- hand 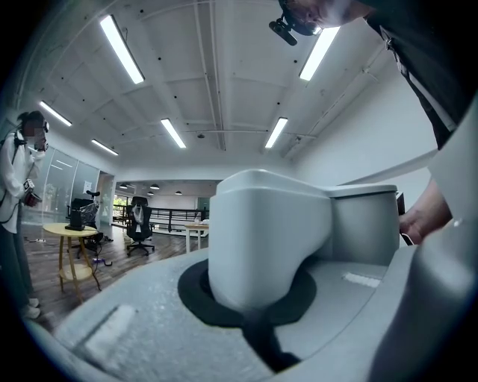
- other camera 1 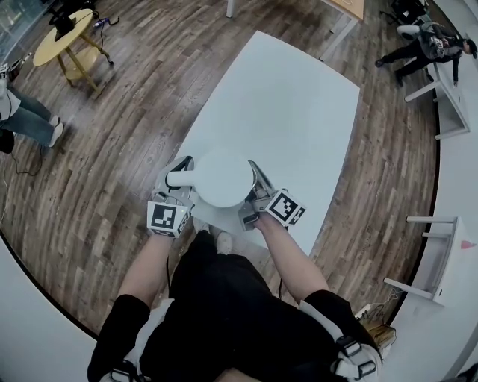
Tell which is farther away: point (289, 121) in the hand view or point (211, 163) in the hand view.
Point (211, 163) in the hand view is further.
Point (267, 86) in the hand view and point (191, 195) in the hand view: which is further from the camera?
That would be point (191, 195) in the hand view.
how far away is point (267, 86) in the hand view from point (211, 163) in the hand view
approx 9.9 feet
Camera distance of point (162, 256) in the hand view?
Roughly 5.6 feet.
